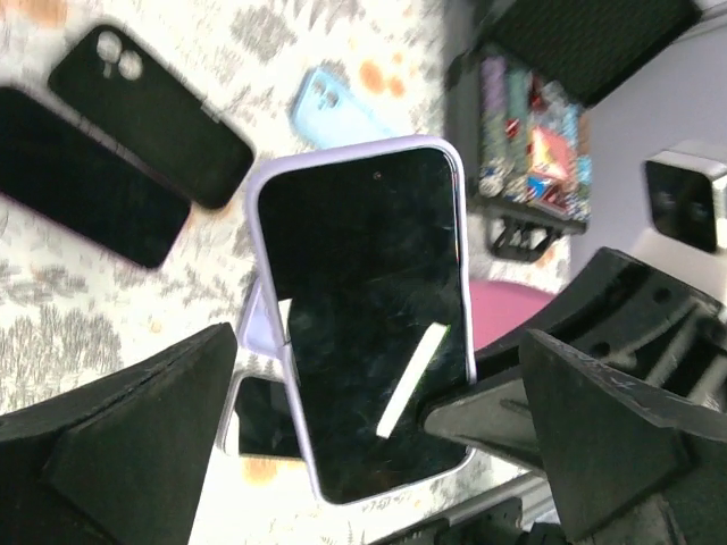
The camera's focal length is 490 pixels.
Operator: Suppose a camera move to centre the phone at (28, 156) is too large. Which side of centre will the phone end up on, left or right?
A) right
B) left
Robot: A) right
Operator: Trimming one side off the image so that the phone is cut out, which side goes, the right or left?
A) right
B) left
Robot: B) left
